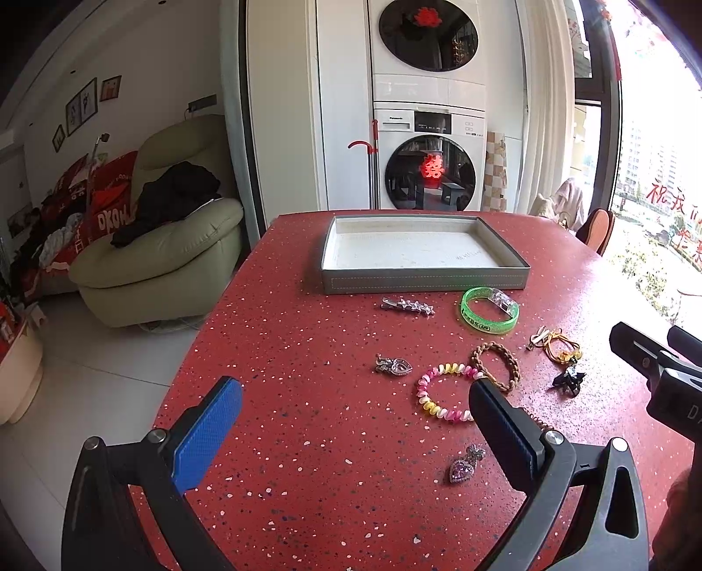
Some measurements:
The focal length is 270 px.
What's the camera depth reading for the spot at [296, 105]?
84.5 centimetres
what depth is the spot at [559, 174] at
89.1 centimetres
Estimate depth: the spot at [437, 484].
15.3 centimetres
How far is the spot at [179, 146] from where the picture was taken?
111.0 centimetres
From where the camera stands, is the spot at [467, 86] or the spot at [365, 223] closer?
The spot at [365, 223]
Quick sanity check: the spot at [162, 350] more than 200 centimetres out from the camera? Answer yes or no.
No
